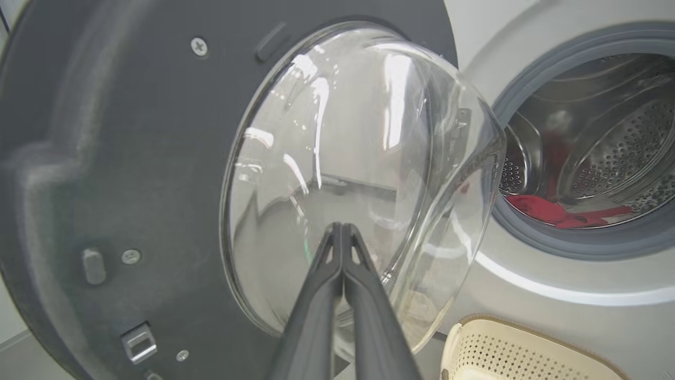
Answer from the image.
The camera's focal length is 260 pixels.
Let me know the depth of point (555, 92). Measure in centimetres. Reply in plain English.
Its depth is about 33.4 cm.
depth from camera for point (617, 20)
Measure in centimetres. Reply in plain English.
Roughly 26.9 cm from the viewpoint.
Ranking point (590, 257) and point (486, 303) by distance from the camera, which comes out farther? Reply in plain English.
Point (486, 303) is farther.
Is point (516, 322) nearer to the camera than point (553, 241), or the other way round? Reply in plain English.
Point (553, 241) is the nearer one.
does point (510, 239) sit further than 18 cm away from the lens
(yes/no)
Yes
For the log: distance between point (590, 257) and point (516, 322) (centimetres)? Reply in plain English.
Just about 17.8 cm.
